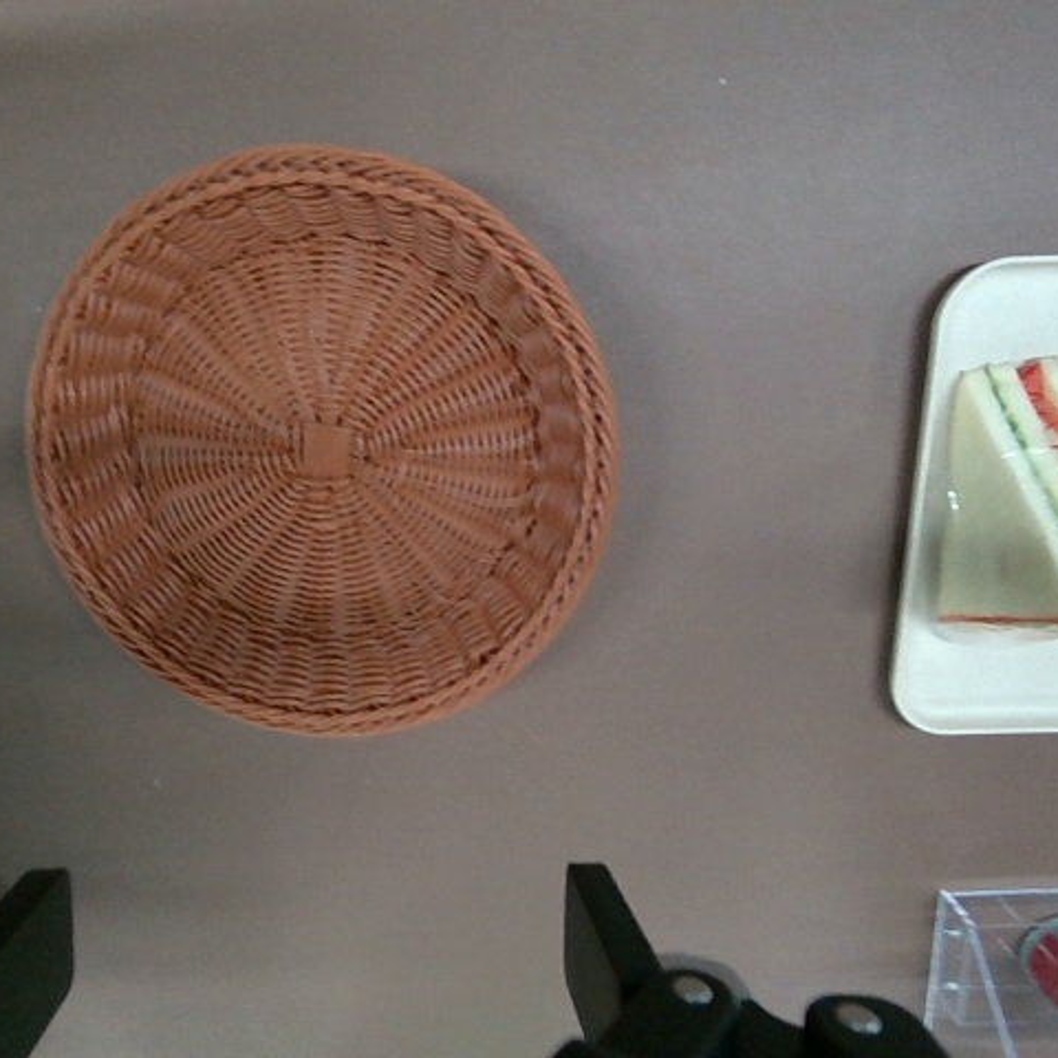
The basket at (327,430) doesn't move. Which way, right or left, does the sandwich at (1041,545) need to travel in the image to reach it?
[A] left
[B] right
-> [A]
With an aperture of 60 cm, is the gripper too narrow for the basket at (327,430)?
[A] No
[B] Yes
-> [A]
